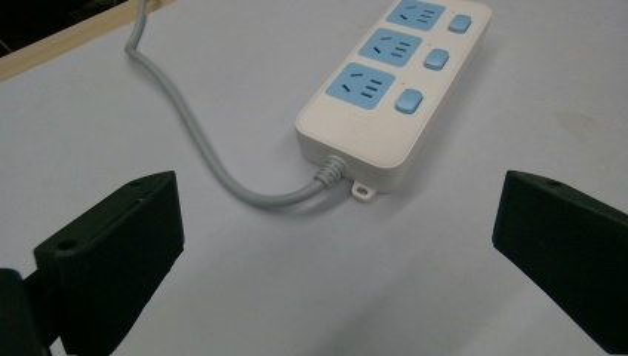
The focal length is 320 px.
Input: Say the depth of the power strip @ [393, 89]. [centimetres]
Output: The camera is 20 cm from the power strip @ [393, 89].
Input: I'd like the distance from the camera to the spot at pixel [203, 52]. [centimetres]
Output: The camera is 29 cm from the spot at pixel [203, 52].
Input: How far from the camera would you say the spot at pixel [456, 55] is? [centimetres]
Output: That's 21 cm.
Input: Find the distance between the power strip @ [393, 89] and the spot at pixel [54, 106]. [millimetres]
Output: Around 283 mm.
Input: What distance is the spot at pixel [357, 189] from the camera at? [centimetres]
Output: Estimated at 19 cm.
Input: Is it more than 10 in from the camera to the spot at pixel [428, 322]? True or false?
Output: False
